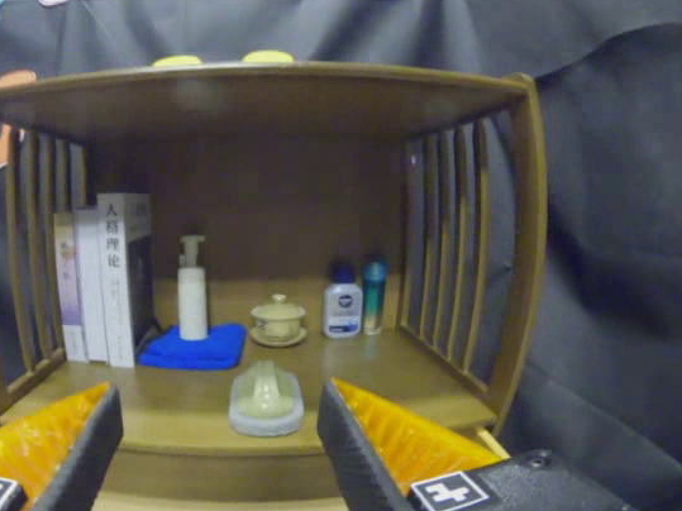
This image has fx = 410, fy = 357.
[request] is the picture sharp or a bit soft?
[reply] a bit soft and grainy
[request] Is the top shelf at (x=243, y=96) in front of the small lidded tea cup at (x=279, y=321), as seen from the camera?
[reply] Yes.
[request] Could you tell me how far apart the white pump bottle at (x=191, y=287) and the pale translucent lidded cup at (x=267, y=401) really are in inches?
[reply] 11.6
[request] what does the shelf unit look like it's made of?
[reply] brown wood
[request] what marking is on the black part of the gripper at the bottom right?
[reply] there's a white plus-shaped cross on a black square with a white border.
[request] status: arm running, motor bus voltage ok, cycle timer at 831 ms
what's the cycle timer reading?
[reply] the cycle timer is at 831 ms.
